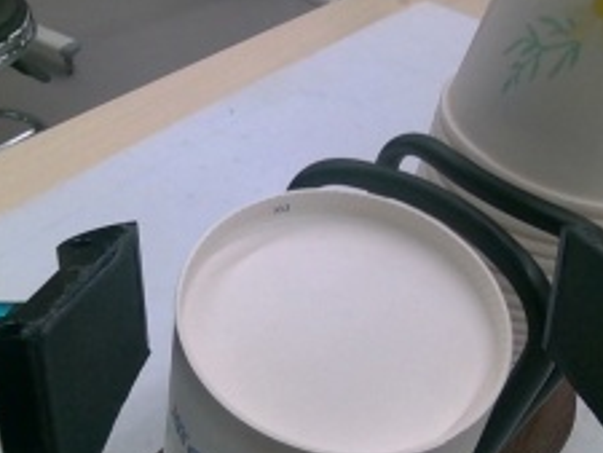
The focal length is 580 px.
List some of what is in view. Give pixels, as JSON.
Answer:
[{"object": "black wire holder", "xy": [475, 221]}]

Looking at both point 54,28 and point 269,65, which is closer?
point 269,65

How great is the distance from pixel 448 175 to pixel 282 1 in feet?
6.733

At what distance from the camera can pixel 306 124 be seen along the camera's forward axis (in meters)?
0.380

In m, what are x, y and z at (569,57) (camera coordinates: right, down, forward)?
(0.059, -0.037, 0.129)

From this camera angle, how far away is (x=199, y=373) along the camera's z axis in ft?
0.282

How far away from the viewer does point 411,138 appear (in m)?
0.148

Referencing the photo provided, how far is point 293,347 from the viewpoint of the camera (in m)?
0.092

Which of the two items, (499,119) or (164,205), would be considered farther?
(164,205)

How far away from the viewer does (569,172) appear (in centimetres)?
14.1

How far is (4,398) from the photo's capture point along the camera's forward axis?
6.8 cm

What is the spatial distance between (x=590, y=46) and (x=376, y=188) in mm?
55

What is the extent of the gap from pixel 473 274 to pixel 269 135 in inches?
10.85

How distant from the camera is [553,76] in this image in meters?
0.133

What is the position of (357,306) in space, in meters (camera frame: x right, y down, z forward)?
(0.010, 0.014, 0.099)

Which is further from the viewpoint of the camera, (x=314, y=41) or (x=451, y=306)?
(x=314, y=41)

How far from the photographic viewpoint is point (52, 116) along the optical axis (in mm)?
1408
